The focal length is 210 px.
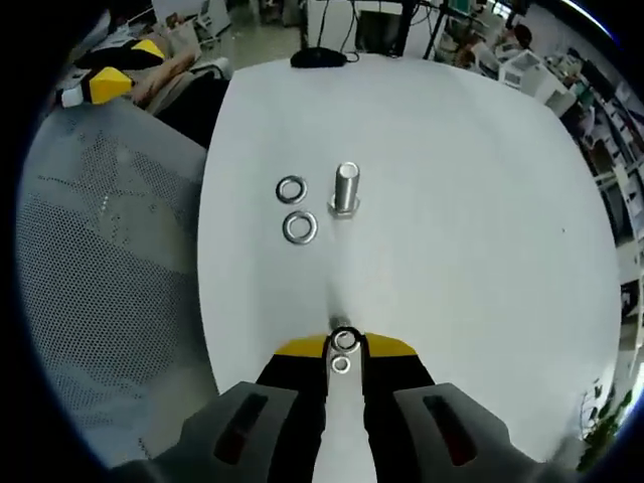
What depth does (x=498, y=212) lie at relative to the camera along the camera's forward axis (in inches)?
9.51

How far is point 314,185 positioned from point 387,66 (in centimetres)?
35.5

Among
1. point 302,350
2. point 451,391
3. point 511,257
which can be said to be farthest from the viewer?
point 511,257

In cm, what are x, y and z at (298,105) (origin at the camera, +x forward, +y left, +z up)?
(28.1, 6.0, 21.5)

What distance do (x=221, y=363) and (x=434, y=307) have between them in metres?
0.237

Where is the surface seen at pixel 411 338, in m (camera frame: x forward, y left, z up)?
(0.195, -0.077, -0.099)

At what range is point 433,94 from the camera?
31.2 cm

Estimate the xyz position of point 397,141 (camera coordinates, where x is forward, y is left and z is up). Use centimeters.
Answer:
(26.4, -8.5, 14.0)

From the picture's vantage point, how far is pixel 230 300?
0.651ft

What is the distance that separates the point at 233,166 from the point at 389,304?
0.251 meters

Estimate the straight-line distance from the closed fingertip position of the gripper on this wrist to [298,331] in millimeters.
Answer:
88

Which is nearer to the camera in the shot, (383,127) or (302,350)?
(302,350)

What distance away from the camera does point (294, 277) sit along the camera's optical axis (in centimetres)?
20.8

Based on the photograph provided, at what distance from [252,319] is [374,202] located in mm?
182

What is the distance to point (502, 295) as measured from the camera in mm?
209

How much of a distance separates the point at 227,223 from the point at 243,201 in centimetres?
3.1

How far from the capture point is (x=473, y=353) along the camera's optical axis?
189mm

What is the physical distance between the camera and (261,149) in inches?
9.94

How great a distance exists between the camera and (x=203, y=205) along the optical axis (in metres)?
0.227

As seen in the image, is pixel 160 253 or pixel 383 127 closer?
pixel 160 253

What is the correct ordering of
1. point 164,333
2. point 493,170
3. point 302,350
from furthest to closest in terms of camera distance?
point 493,170 > point 164,333 > point 302,350

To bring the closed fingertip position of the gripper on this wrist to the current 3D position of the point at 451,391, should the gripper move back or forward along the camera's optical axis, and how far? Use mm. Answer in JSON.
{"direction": "back", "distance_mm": 78}

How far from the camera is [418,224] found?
0.230 metres

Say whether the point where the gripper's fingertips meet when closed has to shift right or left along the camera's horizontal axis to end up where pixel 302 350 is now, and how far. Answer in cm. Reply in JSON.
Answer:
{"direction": "left", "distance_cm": 2.7}

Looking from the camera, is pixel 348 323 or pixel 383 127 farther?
pixel 383 127

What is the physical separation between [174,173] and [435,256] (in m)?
0.340

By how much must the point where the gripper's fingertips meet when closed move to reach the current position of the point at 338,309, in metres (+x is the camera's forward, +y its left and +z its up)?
(0.074, 0.009, -0.010)
